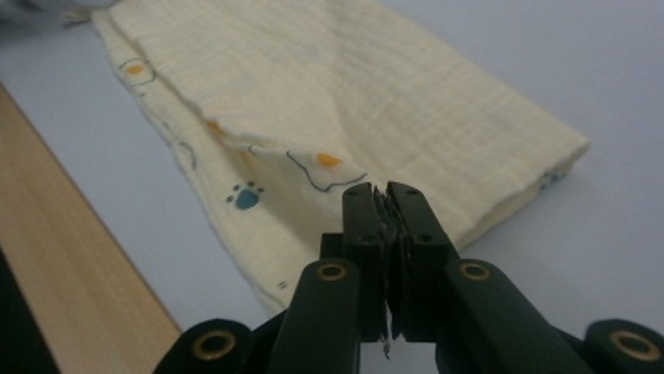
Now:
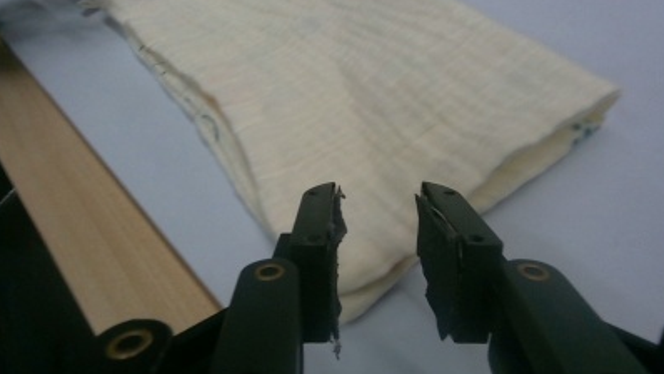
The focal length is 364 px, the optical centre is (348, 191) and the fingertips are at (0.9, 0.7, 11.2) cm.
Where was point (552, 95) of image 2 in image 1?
[533, 141]
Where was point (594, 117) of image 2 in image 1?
[564, 166]
